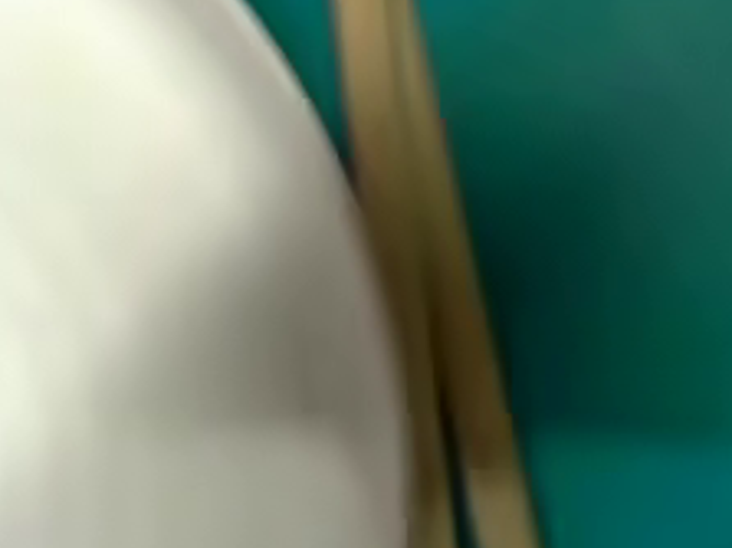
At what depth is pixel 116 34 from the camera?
0.138 metres

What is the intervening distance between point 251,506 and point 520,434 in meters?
0.036

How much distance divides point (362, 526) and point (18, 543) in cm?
4.7

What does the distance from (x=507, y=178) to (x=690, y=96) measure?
25 millimetres

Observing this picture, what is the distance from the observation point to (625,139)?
13.1 cm

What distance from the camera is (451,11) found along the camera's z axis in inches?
5.21

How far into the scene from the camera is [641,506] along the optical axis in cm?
13.3

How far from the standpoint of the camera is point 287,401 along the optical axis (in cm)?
13.8

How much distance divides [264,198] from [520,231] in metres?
0.033

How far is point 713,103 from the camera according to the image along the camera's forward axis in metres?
0.129

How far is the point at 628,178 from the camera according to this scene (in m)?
0.131

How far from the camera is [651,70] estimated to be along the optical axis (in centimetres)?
13.0

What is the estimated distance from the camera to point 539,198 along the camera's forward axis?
13.2 cm

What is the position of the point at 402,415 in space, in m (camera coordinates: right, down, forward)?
(0.005, 0.018, 0.136)

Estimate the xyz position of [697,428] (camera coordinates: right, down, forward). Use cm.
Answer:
(4.2, 1.9, 13.2)

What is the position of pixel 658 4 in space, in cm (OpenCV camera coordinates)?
(3.6, -3.3, 12.9)
